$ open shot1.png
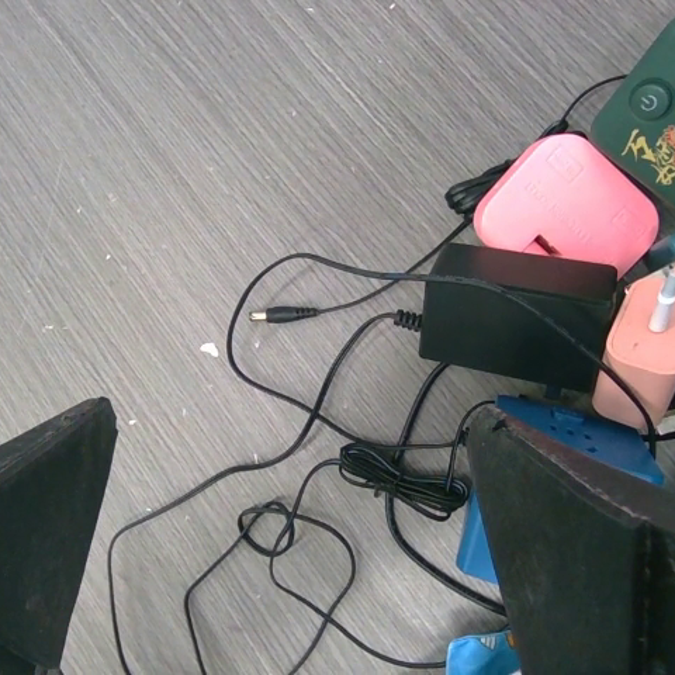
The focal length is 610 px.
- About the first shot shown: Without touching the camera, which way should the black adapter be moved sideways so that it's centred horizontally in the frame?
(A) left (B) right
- A
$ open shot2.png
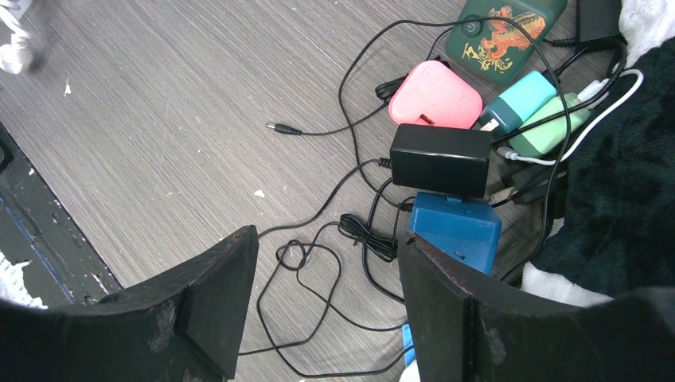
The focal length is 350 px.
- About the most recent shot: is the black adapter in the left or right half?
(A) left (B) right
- B
